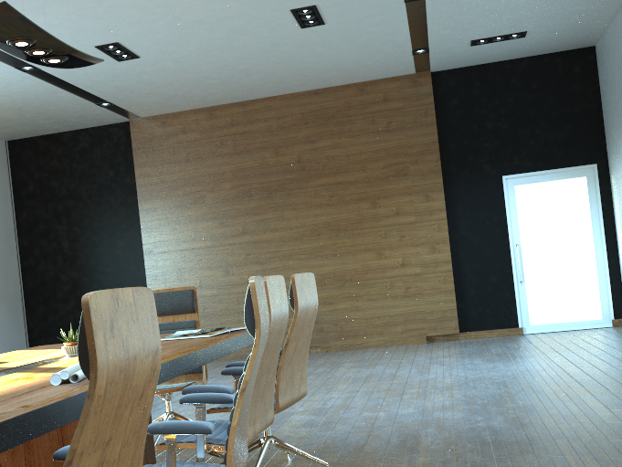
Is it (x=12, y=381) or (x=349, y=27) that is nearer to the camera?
(x=12, y=381)

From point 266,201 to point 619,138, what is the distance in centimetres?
467

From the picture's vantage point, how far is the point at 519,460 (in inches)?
172

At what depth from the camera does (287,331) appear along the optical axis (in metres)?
11.6

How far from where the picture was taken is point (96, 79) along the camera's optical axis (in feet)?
31.6

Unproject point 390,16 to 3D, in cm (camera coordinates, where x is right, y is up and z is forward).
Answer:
(82, 227, 871)

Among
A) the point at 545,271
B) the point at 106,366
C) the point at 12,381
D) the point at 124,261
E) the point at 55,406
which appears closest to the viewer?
the point at 106,366

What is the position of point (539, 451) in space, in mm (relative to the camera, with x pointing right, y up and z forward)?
(1258, -1208, 4524)

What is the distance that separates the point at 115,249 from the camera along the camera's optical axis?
12.1 meters

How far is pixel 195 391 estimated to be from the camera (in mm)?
3395

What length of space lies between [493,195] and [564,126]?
126 cm

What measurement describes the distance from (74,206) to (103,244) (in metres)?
0.75

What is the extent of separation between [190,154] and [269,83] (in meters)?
1.75

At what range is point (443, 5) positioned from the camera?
8579mm

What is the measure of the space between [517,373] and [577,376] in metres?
0.64

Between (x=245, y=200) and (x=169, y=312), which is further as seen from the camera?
(x=245, y=200)

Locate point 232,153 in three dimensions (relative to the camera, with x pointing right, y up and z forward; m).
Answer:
(-1.14, 1.15, 11.76)

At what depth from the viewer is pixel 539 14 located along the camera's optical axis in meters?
9.34

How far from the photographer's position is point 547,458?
4.37m

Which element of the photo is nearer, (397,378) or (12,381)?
(12,381)

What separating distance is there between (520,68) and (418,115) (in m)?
1.46

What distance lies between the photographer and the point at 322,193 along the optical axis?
11.5 metres

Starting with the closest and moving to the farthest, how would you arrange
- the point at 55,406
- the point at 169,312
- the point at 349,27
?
the point at 55,406 → the point at 169,312 → the point at 349,27
